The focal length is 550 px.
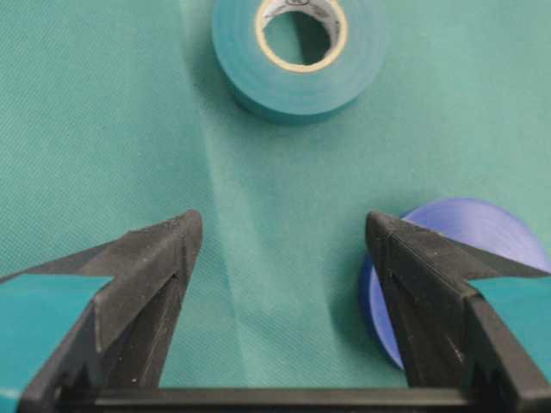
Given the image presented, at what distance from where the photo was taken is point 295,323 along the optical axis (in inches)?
8.70

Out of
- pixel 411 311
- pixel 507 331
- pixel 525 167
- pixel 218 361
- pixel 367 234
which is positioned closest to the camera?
pixel 507 331

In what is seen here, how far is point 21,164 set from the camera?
8.60 inches

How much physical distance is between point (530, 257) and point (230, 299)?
12.0cm

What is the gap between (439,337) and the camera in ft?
0.414

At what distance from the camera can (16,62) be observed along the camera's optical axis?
0.224 meters

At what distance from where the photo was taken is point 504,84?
244 mm

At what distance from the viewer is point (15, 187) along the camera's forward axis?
0.217 metres

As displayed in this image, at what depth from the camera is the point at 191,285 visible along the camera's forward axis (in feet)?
0.718

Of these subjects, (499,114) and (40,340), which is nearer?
(40,340)

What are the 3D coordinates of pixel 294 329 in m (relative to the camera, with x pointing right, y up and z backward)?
(0.011, -0.051, -0.221)

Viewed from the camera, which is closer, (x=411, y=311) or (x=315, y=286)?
(x=411, y=311)

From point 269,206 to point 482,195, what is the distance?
0.092 metres

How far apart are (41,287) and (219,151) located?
13.3cm

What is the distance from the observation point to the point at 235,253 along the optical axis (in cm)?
22.2

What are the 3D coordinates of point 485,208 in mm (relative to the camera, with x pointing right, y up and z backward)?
(87, -2, -218)

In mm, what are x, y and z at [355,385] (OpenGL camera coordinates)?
(36, -74, -219)

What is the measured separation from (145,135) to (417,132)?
0.115 m

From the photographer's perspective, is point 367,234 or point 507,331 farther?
point 367,234

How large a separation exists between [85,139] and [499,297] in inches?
6.98

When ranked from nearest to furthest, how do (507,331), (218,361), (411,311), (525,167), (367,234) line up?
(507,331)
(411,311)
(367,234)
(218,361)
(525,167)

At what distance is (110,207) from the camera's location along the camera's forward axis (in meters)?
0.220
